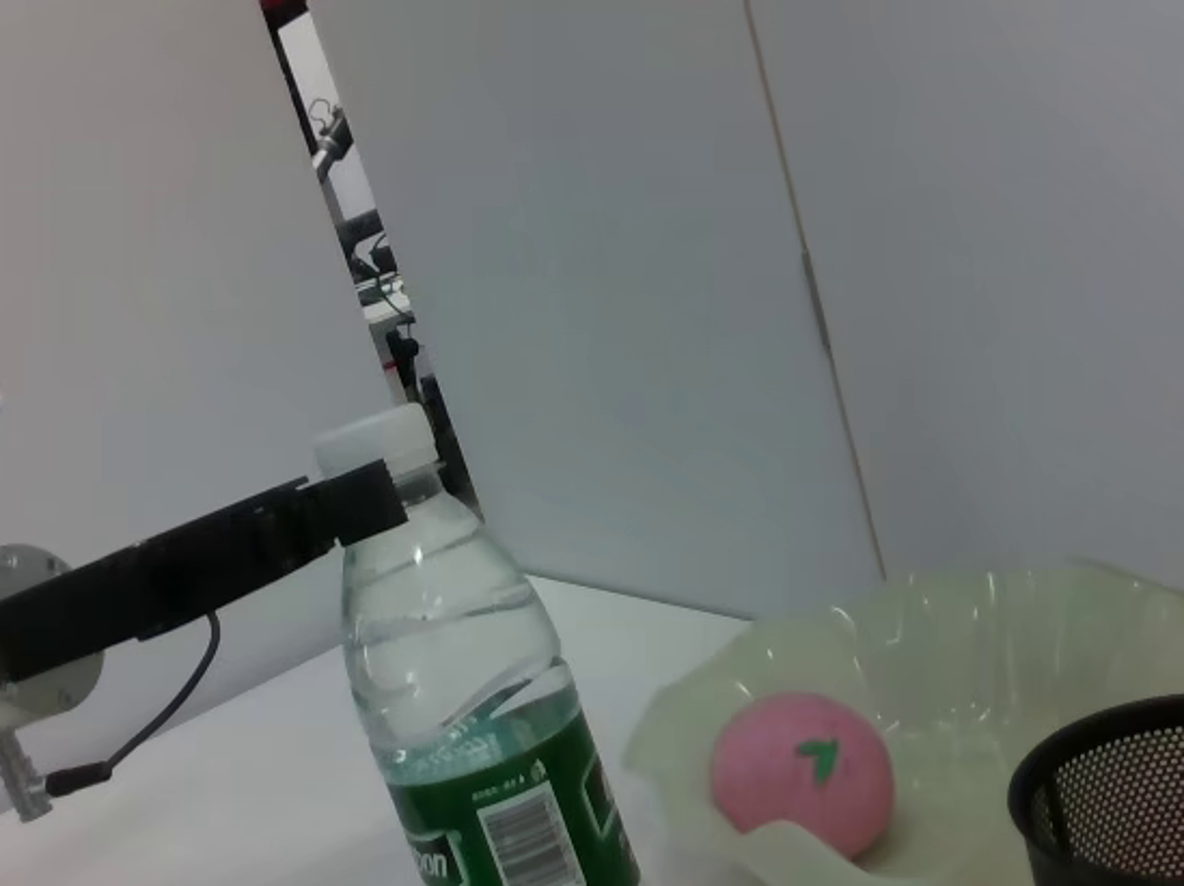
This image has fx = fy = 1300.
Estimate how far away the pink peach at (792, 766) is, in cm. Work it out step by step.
Real size ≈ 6.6 cm
Endpoints: (715, 748), (894, 790)
Apparent size = sqrt((894 - 715)^2 + (790 - 748)^2) = 184 px
Distance = focal length * real size / apparent size = 1300 * 6.6 / 184 = 46.6 cm
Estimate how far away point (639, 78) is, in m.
0.631
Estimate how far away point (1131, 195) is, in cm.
45.6
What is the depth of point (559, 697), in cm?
39.8
